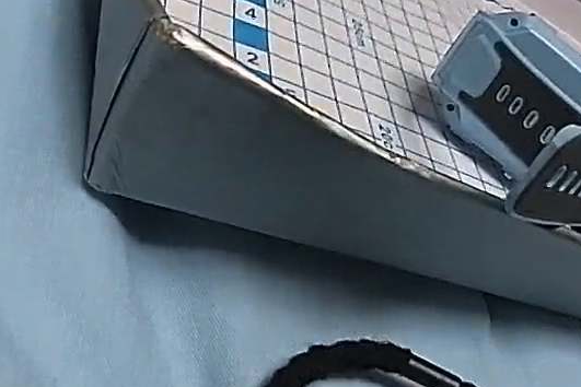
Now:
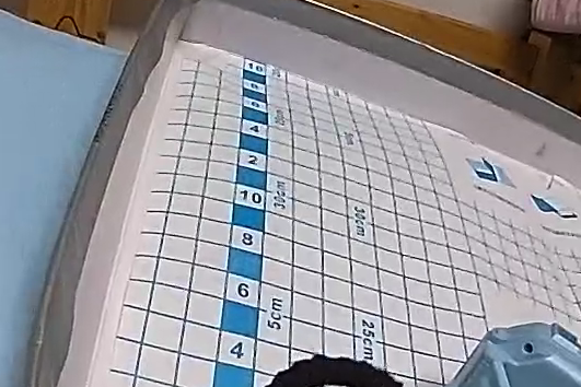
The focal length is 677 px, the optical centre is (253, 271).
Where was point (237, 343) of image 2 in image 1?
[252, 3]
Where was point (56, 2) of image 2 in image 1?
out of view
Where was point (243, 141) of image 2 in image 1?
out of view
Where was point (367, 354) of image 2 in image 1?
[360, 36]
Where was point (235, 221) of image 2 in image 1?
out of view
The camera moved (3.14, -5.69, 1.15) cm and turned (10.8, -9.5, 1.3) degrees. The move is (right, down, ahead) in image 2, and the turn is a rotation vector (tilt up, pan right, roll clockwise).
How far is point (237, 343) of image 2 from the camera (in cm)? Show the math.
Same point in image 1: (252, 3)
Lens distortion: too large to triangulate
Depth by eye ≈ 16.8 cm
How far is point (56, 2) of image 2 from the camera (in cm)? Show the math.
Same point in image 1: out of view, so can't triangulate
Depth by eye ≈ 87.1 cm
